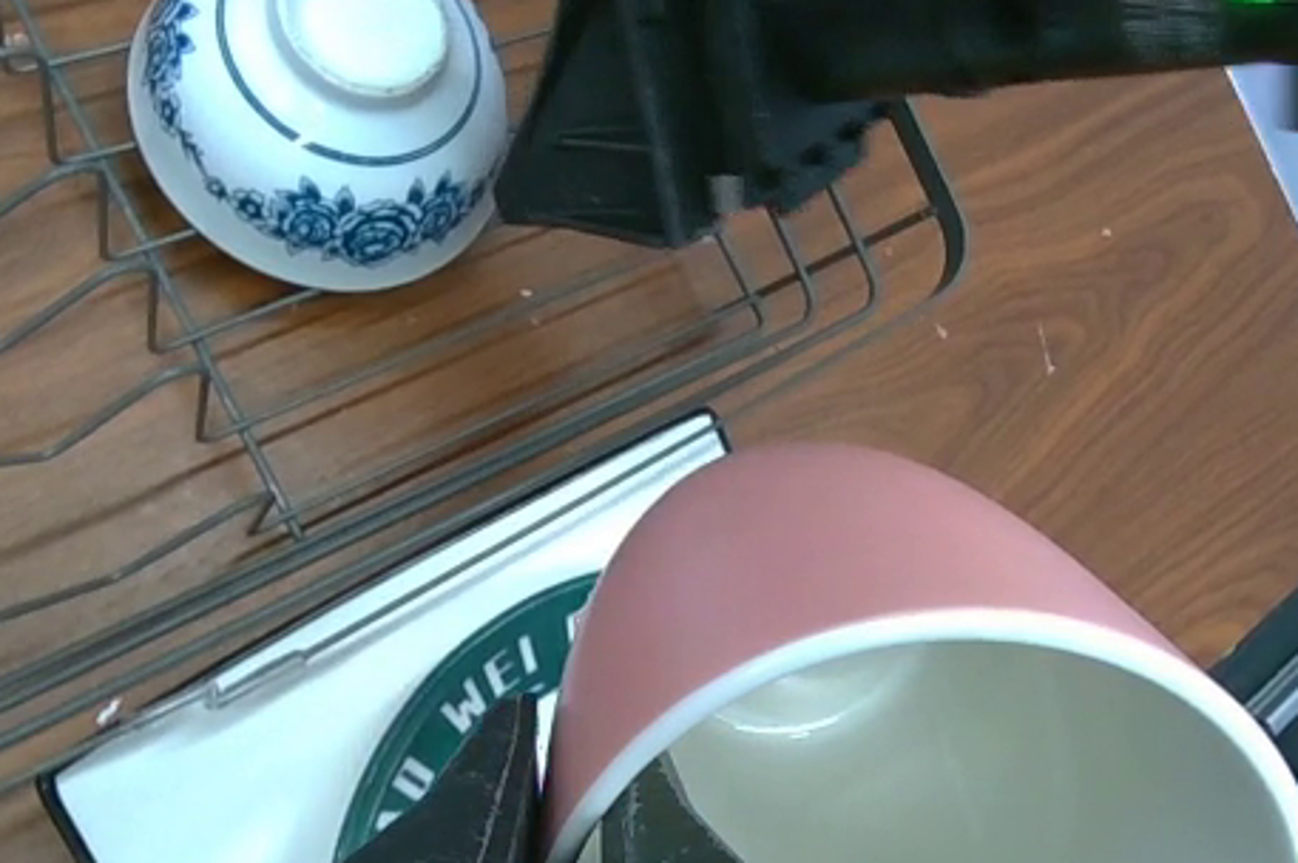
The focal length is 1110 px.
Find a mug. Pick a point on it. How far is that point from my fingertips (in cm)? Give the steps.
Where the fingertips would meet: pixel (576, 723), depth ≈ 14.8 cm
Mug: pixel (950, 750), depth ≈ 17.6 cm
Forward = object depth - fingertip depth = 17.6 - 14.8 = 2.8 cm
Right of the fingertips ≈ 5.8 cm
Down from the fingertips ≈ 0.9 cm
Distance = √(forward² + right² + down²) = √(2.8² + 5.8² + 0.9²) = 6.5 cm
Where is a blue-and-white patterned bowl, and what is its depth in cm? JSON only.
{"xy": [313, 69], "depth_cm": 30.0}
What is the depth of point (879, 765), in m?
0.183
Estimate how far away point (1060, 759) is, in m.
0.155
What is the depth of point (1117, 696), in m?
0.140
